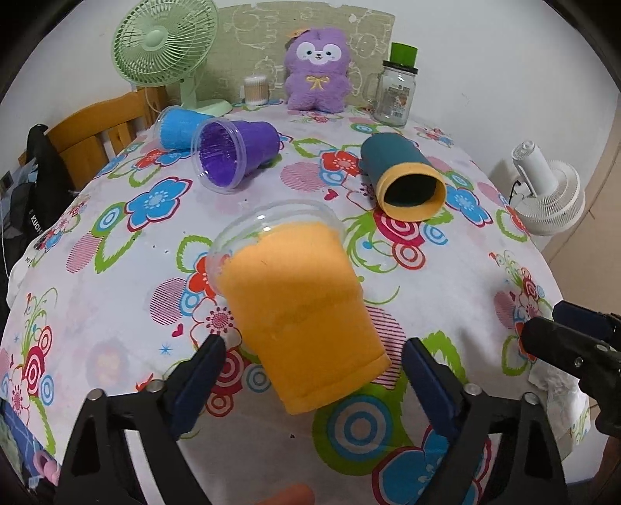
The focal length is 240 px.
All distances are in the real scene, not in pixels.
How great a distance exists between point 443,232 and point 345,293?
16.9cm

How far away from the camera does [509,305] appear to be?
0.162 meters

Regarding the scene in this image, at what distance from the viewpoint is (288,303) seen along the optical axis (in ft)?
0.298

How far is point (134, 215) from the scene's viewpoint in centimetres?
20.2

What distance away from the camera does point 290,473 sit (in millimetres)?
92

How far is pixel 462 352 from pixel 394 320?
0.191 feet

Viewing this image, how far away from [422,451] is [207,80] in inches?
29.50

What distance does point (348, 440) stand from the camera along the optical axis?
0.344 ft

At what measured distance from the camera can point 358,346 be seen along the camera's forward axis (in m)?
0.091

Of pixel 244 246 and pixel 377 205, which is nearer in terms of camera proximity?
pixel 244 246

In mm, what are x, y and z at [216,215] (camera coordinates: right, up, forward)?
(-89, 52, 205)

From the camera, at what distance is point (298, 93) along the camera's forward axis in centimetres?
39.1

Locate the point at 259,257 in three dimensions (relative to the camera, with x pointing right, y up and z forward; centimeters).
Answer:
(-2.2, 0.5, 9.6)

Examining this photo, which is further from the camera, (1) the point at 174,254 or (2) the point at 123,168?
(2) the point at 123,168

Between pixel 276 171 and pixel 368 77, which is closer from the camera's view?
pixel 276 171

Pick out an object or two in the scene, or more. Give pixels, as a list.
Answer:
- black bag [37,202]
- wooden chair [99,124]

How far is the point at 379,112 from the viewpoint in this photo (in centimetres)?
39.4

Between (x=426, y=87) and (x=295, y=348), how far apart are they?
677mm
